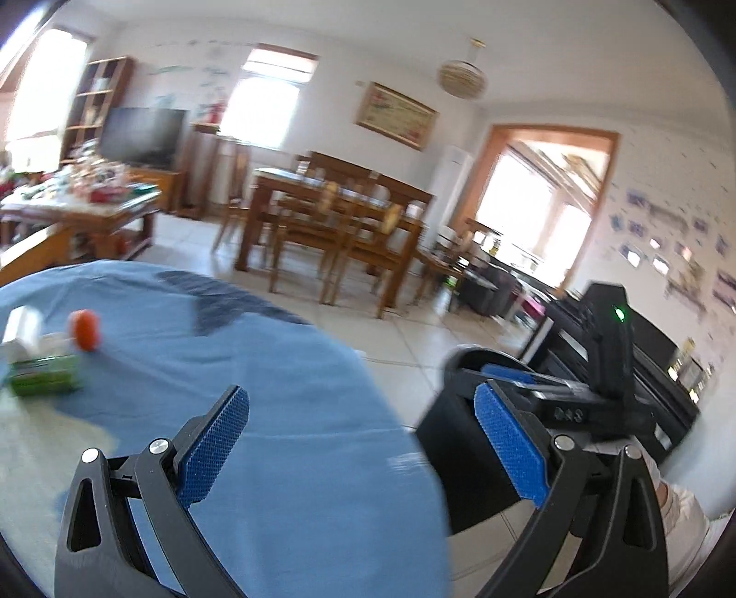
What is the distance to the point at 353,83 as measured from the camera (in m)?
2.79

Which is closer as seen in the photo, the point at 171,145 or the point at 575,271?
the point at 575,271

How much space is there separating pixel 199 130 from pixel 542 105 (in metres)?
3.93

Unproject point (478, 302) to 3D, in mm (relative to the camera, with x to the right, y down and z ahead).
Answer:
(1398, -73, 3185)

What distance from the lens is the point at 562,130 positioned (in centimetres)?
200.0

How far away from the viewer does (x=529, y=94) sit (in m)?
2.18

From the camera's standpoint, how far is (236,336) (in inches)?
11.08

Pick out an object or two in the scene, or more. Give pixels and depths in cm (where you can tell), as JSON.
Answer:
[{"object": "green packet", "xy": [44, 373]}, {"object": "blue cloth", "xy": [258, 391], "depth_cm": 23.3}, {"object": "orange-red ball", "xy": [85, 330]}, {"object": "bin", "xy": [466, 452], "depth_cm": 26.6}, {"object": "dark piano", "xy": [653, 350]}]

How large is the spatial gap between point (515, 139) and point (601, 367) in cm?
420.5

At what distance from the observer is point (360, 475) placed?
0.19 metres

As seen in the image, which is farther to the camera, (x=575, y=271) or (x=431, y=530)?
(x=575, y=271)

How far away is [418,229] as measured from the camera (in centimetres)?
202.5

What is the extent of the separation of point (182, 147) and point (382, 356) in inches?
124.84

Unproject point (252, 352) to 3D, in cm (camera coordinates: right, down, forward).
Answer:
(-10.9, 4.4, 27.1)

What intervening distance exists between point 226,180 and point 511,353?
3.82 m

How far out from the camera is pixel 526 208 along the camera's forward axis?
12.832ft

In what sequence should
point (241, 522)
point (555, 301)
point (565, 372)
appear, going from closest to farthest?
point (241, 522) < point (565, 372) < point (555, 301)

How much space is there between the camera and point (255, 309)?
0.34m
